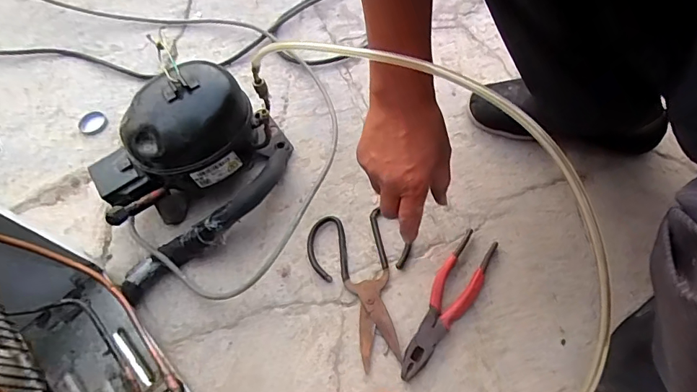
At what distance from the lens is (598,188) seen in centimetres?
58.0

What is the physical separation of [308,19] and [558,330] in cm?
63.0

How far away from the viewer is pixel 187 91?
20.90 inches

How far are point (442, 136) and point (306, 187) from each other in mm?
246

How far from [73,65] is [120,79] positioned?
116mm

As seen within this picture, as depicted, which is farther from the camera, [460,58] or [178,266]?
[460,58]

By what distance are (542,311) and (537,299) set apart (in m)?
0.015

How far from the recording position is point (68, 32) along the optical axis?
0.870 metres

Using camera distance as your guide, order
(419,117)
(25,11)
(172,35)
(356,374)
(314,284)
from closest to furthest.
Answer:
(419,117)
(356,374)
(314,284)
(172,35)
(25,11)

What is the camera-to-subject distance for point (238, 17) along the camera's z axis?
83.0cm

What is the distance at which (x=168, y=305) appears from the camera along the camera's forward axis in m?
0.587

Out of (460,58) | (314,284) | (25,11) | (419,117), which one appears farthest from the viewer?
(25,11)

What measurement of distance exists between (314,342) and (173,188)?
271 mm

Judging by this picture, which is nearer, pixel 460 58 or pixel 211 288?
pixel 211 288

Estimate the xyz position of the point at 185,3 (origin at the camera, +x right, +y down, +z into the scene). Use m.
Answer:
(-0.305, -0.365, 0.870)

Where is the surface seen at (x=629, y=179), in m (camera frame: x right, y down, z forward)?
(0.392, -0.023, 0.582)

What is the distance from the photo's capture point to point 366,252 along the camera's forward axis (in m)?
0.583

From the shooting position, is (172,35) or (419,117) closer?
(419,117)

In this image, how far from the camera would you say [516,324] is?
520mm

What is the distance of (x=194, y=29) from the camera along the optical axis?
821mm

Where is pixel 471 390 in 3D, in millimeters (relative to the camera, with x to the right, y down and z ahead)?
(139, 218, 496)

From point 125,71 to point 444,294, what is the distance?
65.5 cm

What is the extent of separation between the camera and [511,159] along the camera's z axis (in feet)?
2.029
